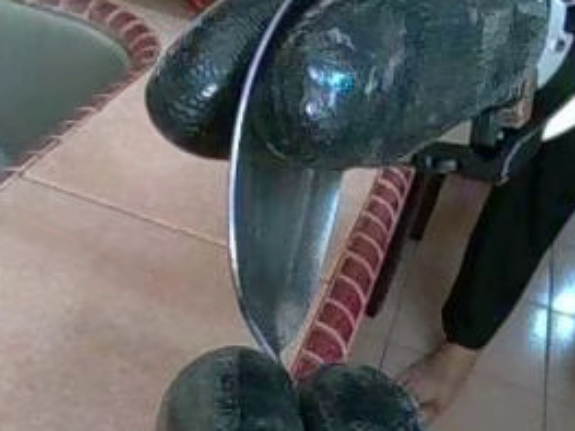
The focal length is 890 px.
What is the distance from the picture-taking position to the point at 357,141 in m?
0.120

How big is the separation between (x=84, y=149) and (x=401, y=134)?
0.307 metres

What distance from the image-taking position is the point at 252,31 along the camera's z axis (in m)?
0.123

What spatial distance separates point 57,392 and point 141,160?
164 mm

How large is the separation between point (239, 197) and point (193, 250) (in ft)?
0.823

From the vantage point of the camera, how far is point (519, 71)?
0.509 feet

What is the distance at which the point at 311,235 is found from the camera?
134 mm

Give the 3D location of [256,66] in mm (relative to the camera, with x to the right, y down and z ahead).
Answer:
(-4, -19, 116)

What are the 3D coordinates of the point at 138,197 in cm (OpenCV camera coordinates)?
(-6.6, -0.7, 38.7)

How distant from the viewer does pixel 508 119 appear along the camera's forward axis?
18.5 centimetres

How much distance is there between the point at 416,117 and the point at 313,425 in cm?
5.8

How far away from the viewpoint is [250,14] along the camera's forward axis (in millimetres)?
125

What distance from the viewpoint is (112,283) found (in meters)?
0.329

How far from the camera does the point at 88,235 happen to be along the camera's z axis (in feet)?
1.158

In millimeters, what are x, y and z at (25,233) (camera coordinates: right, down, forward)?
(-104, 7, 345)

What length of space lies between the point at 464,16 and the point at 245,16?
0.114ft

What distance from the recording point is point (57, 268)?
32.9cm

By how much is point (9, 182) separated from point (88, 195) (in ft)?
0.111
